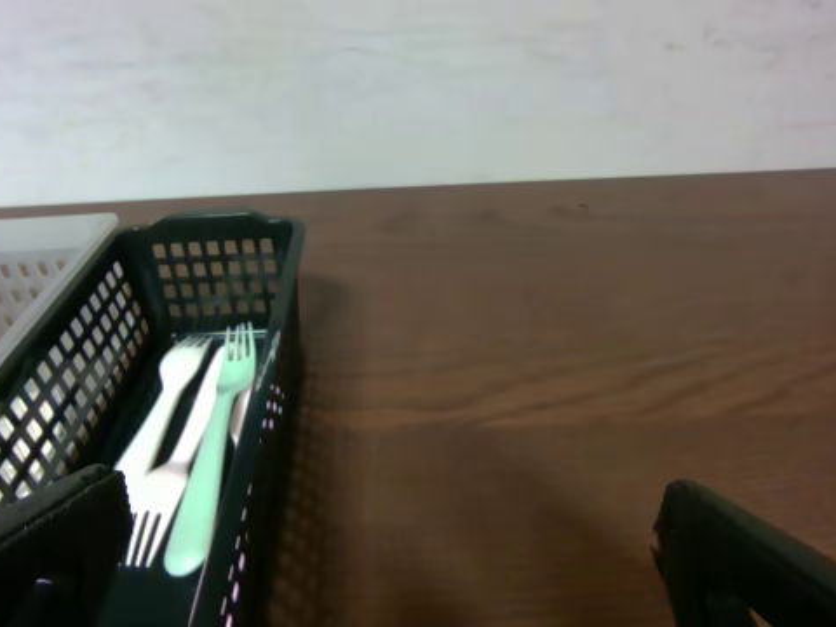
how far is the black basket at (x=190, y=276) away from the gripper tips
A. 20.6 centimeters B. 30.1 centimeters
-> B. 30.1 centimeters
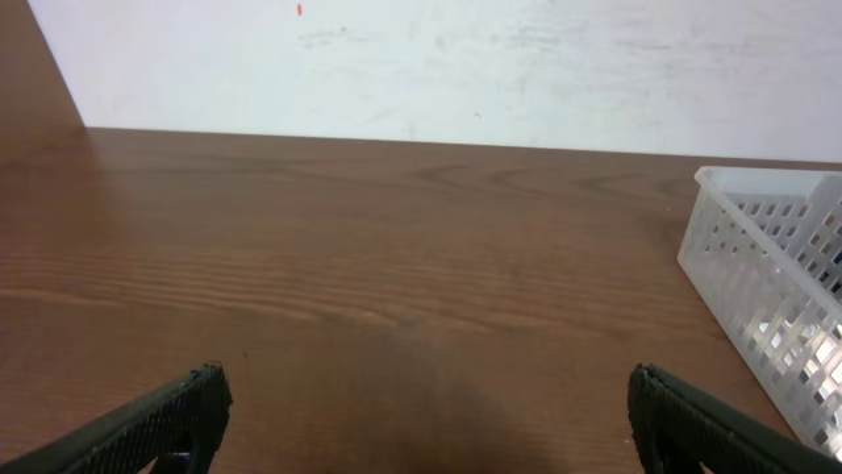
how far is the white container at (x=761, y=248) away from the gripper tips
A. 44.4 centimeters B. 12.5 centimeters C. 29.1 centimeters D. 19.1 centimeters
-> C. 29.1 centimeters
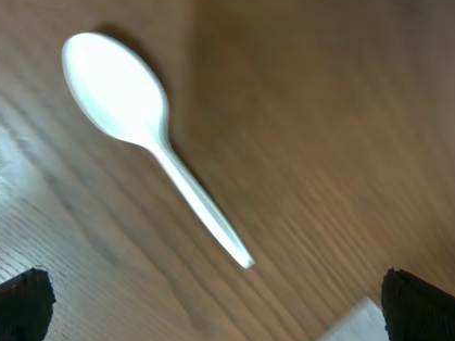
how far is the white utensil handle at (x=204, y=207) away from the gripper tips
A. 5.8 centimeters B. 8.4 centimeters C. 12.3 centimeters
-> C. 12.3 centimeters
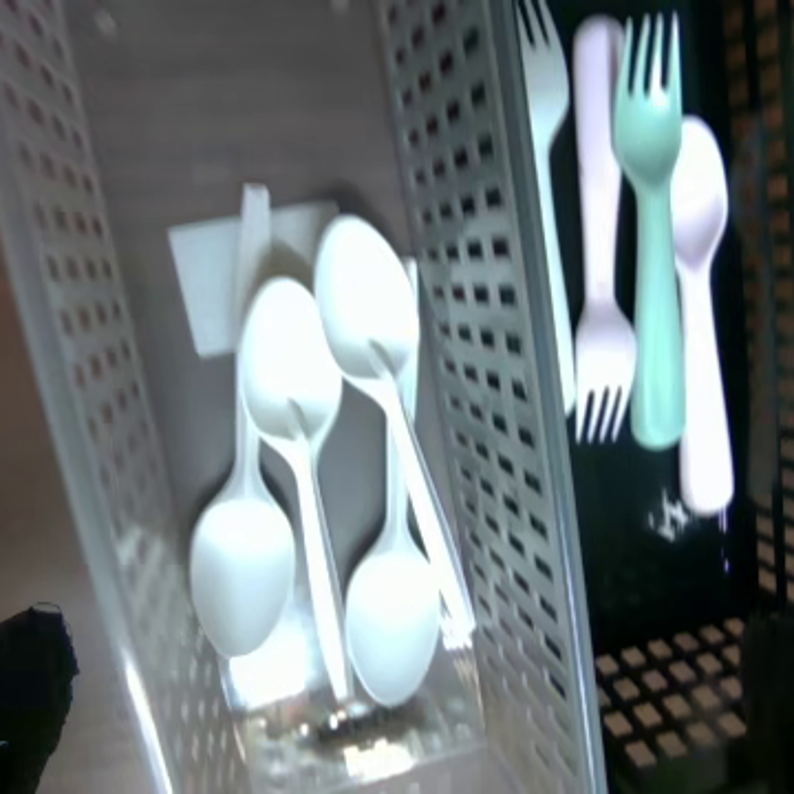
how far is the white fork at (x=541, y=54) away from the gripper tips
A. 15.0 centimeters B. 31.8 centimeters C. 21.8 centimeters D. 10.3 centimeters
-> C. 21.8 centimeters
